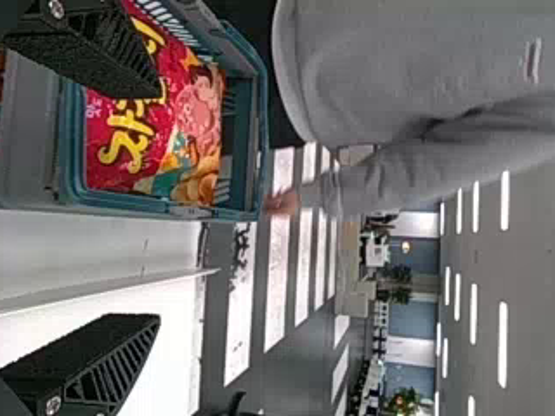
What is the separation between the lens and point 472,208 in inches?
332.62

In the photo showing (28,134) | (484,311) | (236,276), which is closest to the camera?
(28,134)

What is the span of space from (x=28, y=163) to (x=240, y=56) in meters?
0.257

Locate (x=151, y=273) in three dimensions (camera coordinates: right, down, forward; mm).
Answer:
(-175, 91, 540)

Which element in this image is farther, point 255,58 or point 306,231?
point 306,231

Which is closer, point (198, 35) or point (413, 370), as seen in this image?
point (198, 35)

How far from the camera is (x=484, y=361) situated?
6645 mm

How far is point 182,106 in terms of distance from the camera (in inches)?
15.10

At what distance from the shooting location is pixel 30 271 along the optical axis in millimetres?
371

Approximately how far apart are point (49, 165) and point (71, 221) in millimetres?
144

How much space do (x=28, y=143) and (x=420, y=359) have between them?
1587.8 centimetres

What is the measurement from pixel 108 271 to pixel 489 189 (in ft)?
25.324

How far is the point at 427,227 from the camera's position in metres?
14.422

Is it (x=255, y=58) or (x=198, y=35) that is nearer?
(x=198, y=35)

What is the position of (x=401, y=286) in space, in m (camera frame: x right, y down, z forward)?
(4.905, 3.117, 14.559)

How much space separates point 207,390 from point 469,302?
7.742 meters

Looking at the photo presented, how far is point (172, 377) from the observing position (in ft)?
1.955

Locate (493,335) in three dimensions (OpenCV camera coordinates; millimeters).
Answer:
(3718, 2199, 6213)

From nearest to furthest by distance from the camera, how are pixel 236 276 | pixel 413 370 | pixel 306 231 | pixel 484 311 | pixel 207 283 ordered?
pixel 207 283 → pixel 236 276 → pixel 306 231 → pixel 484 311 → pixel 413 370

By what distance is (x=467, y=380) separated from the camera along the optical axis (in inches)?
311.19

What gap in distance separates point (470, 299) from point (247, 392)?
701.2 centimetres

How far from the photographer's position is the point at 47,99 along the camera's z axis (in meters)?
0.287

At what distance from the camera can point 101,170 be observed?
31.9 cm
